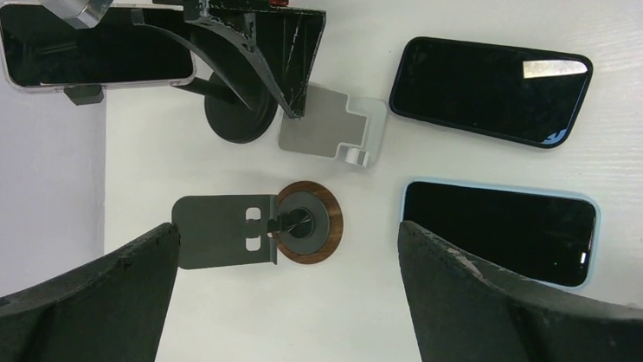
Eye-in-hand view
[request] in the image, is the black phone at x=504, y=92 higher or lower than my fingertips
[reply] Higher.
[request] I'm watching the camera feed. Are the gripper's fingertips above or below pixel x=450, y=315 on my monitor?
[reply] Above.
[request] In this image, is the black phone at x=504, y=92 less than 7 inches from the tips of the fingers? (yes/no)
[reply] No.
